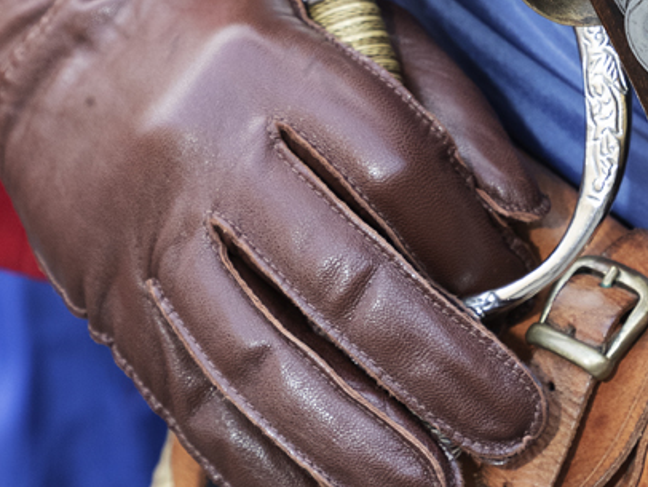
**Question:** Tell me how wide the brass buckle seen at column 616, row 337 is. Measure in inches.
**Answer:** About 1.2 in, judging by the image.

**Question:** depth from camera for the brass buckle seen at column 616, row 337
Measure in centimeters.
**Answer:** The camera is 62.4 cm from the brass buckle seen at column 616, row 337.

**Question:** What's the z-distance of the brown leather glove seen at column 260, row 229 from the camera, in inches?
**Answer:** The camera is 23.7 in from the brown leather glove seen at column 260, row 229.

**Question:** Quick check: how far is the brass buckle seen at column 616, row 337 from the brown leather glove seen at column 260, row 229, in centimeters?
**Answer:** They're about 11.5 cm apart.

